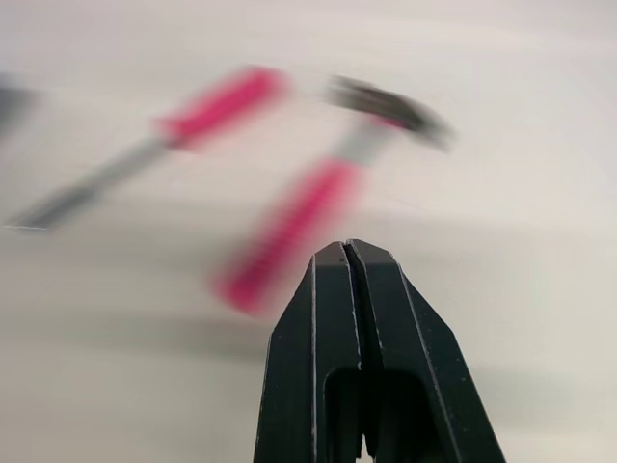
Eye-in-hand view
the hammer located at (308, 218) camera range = 19cm.
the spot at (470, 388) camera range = 6cm.
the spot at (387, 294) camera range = 7cm.
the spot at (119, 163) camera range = 21cm.
